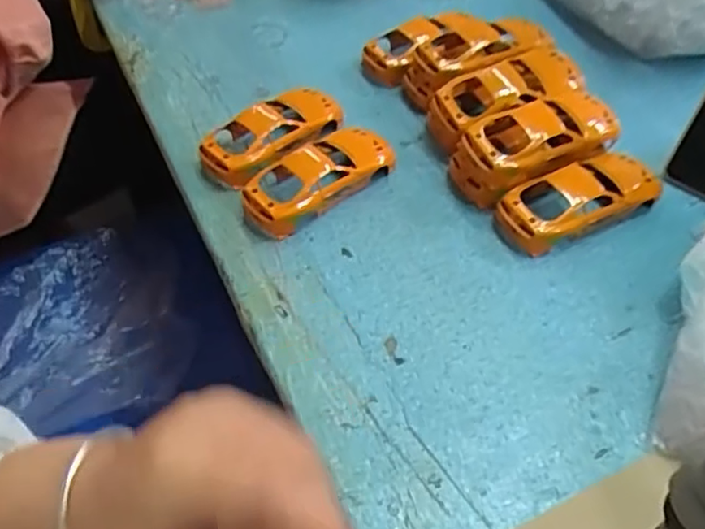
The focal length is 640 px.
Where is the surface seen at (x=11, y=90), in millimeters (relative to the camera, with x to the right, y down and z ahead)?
(-331, -169, 612)

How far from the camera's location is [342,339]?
1.372ft

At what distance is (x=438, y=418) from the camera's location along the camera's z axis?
15.18 inches

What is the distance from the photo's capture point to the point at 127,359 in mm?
644

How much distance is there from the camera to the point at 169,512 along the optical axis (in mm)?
232

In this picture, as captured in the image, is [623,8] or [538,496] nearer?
[538,496]

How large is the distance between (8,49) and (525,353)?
511 mm

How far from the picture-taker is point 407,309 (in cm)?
43.4

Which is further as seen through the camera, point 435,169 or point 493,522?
point 435,169

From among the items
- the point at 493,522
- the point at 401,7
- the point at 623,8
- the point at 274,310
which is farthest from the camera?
the point at 401,7

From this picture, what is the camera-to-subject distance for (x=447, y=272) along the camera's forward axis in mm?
456

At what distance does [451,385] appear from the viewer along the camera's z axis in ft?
1.307

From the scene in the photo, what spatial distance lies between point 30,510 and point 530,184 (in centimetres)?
38.6

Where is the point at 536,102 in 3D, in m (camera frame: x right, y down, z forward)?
(0.141, -0.124, 0.496)

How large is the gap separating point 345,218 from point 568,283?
16.6 centimetres

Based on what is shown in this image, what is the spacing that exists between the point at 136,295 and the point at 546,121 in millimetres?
481

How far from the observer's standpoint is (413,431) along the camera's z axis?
0.381m

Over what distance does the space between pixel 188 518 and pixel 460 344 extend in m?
0.233

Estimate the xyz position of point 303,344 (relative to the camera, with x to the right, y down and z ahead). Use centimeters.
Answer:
(-3.2, 5.1, 41.4)

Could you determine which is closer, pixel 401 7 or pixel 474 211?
pixel 474 211

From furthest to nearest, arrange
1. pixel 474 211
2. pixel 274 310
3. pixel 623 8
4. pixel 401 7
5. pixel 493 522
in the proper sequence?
1. pixel 401 7
2. pixel 623 8
3. pixel 474 211
4. pixel 274 310
5. pixel 493 522

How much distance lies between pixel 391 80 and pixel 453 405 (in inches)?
12.61

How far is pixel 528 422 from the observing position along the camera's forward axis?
0.386 metres
